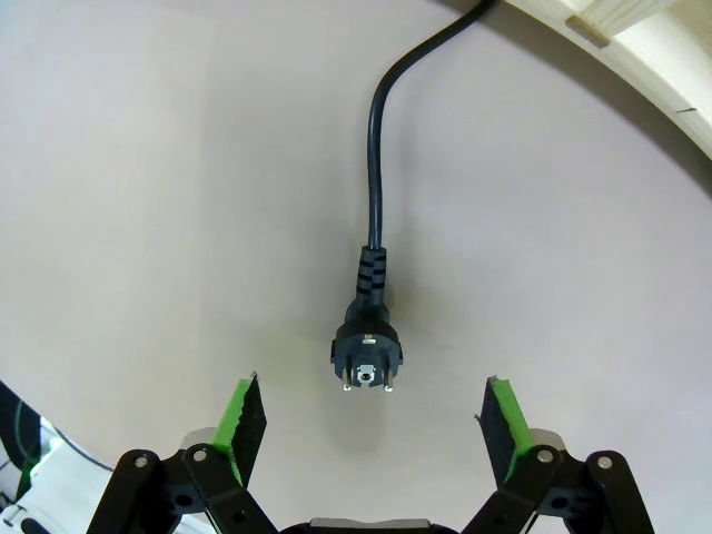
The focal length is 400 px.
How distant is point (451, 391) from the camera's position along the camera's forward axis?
23.2 cm

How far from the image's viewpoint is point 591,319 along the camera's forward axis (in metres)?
0.22

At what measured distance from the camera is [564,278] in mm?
215

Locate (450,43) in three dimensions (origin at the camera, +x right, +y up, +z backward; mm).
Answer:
(51, 128, -192)

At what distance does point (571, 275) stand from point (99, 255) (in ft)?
0.97

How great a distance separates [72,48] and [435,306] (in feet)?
0.99

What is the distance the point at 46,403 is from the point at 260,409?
0.27 m

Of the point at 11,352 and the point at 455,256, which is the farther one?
the point at 11,352

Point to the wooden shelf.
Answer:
(656, 46)

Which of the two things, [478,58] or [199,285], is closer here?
[478,58]

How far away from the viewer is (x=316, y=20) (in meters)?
0.19

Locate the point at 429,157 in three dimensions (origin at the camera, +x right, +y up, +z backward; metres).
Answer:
(0.039, 0.063, -0.206)

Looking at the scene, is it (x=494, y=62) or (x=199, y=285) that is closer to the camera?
(x=494, y=62)

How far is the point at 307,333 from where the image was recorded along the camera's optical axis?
230 mm

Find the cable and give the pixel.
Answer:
(377, 167)

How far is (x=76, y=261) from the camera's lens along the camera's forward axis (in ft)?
0.75

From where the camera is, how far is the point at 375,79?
0.653 feet

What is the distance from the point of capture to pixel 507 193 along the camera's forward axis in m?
0.21

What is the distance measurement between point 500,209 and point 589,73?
0.341ft
